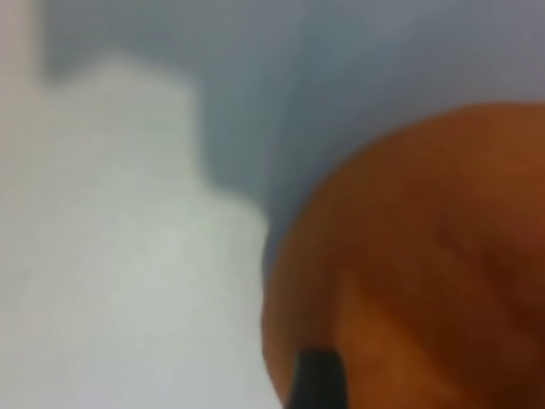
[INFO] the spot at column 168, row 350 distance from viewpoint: 4 inches
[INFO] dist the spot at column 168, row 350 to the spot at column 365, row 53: 2 inches
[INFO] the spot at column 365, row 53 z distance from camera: 3 inches
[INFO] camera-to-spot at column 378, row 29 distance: 3 inches
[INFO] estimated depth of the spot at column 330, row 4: 3 inches
